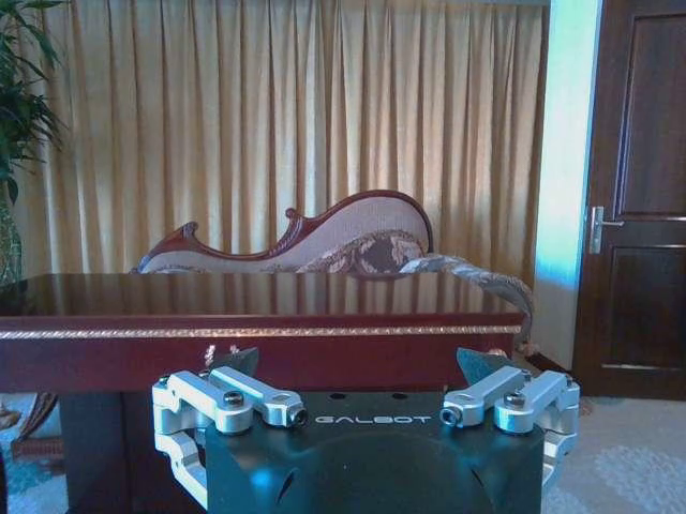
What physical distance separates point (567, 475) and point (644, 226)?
1.295 m

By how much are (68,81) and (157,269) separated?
4.980 feet

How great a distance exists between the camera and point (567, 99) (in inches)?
90.85

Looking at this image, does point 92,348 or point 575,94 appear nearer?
point 92,348

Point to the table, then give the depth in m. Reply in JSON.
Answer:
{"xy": [258, 322], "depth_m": 0.802}

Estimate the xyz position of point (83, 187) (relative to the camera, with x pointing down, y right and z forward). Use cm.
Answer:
(-47.5, -169.5, 275.7)

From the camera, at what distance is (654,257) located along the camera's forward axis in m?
2.083

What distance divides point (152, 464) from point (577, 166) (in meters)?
2.343

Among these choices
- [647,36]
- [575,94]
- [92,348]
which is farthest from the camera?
[575,94]

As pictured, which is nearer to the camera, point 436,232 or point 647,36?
point 647,36

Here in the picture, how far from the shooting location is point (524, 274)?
3083 mm

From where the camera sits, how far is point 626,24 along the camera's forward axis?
6.452 feet

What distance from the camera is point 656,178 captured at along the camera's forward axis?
203.3 centimetres

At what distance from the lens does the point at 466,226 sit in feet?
10.032

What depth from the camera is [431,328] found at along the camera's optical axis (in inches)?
32.39

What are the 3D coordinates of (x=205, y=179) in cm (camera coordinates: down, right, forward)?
(-54.3, -90.3, 283.2)

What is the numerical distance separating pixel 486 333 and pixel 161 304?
66.3cm

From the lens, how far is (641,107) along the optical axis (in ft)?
6.573
